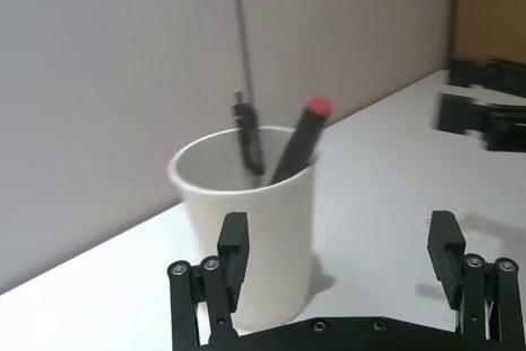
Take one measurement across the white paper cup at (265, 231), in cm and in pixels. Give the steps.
True span ≈ 13.1 cm
Opposite edges: (225, 131), (298, 312)
Apparent span = √((298 − 225)² + (312 − 131)²) = 195 px
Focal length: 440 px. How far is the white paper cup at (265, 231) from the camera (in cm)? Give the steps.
Distance from the camera = focal length × true span ÷ apparent span = 440 × 13.1 ÷ 195 = 29.6 cm
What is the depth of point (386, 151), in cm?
52.0
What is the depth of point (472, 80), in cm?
29.0
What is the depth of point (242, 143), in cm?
30.0
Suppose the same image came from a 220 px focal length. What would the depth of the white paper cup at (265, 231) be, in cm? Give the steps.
Distance from the camera = focal length × true span ÷ apparent span = 220 × 13.1 ÷ 195 = 14.8 cm
